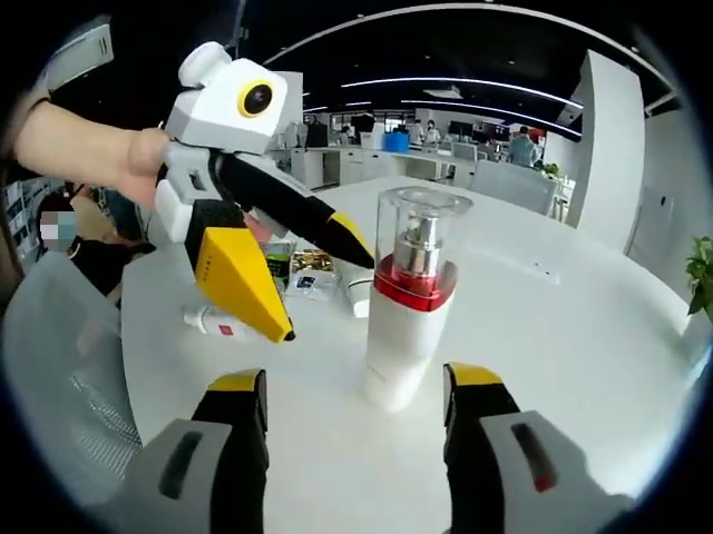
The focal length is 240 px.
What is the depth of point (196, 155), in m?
0.105
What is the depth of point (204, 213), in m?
0.082
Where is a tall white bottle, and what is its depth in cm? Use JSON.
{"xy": [414, 277], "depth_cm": 10.4}
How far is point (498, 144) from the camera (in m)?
3.466
